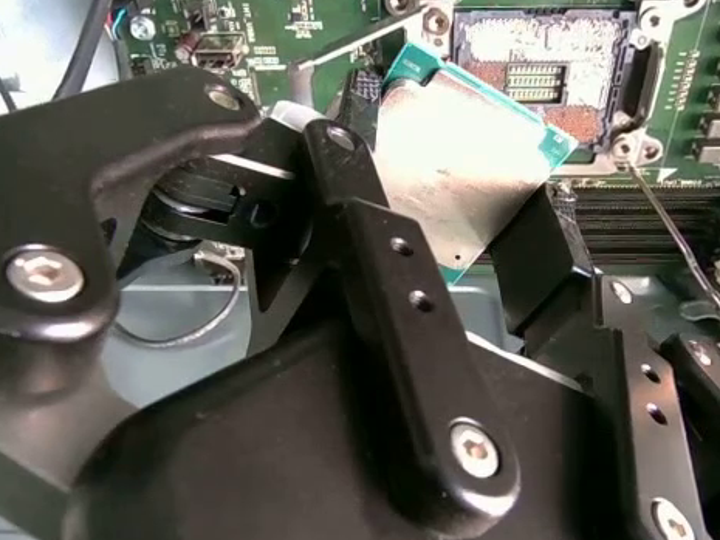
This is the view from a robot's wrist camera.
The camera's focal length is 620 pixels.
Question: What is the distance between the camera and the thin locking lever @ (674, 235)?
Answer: Around 0.239m

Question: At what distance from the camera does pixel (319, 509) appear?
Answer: Around 0.062m

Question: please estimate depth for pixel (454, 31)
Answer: Around 0.201m

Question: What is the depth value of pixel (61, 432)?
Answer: Around 0.066m

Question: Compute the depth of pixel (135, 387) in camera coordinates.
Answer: Around 0.242m

